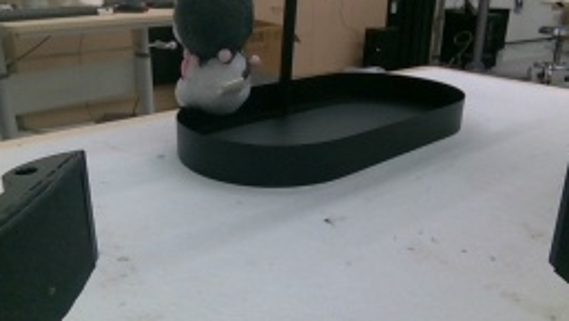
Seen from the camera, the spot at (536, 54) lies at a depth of 14.0 ft.
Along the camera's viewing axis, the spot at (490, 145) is 1.4 ft out.
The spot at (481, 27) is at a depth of 11.7 ft.
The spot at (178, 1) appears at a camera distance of 1.1 ft.
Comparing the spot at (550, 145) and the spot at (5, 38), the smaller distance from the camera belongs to the spot at (550, 145).
